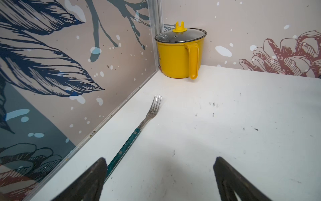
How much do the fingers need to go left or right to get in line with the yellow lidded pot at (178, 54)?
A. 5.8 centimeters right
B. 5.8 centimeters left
A. 5.8 centimeters right
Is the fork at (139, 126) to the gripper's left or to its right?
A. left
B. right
A. left
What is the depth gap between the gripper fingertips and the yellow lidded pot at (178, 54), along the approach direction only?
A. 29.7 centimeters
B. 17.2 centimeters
A. 29.7 centimeters
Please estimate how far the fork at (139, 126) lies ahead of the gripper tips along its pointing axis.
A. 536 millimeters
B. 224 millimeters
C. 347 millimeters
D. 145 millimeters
D. 145 millimeters
